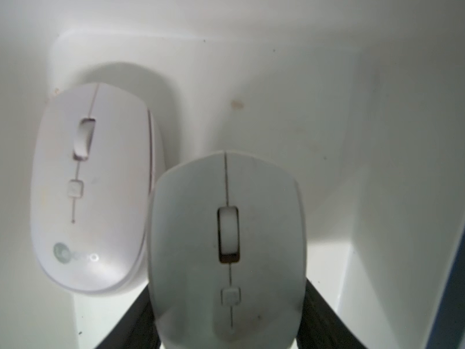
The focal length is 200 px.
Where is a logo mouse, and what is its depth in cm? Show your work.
Pixel: (88, 187)
Endpoints: (72, 292), (107, 84)
Span in the image = √((107 − 72)² + (292 − 84)²) = 211 px
Actual span ≈ 8.9 cm
Distance = focal length × actual span / span in the image = 200 × 8.9 / 211 = 8.4 cm
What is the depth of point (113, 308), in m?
0.127
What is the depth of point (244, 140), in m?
0.102
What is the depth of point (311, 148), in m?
0.101
